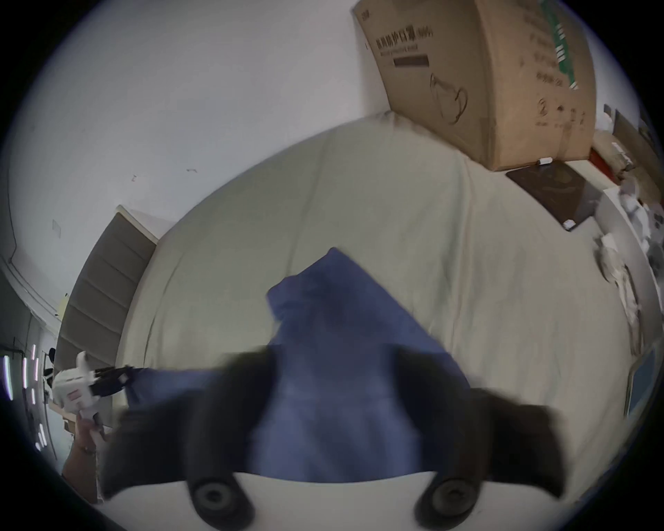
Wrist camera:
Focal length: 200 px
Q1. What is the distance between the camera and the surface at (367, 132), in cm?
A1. Along the camera's viewing axis, the surface at (367, 132) is 52 centimeters out.

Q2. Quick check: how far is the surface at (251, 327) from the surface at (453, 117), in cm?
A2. Measured point to point, the surface at (251, 327) and the surface at (453, 117) are 57 centimeters apart.

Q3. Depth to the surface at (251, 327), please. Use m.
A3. Measured from the camera, the surface at (251, 327) is 0.26 meters away.

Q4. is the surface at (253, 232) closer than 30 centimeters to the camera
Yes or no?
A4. no

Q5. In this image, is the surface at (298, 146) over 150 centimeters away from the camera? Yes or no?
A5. no

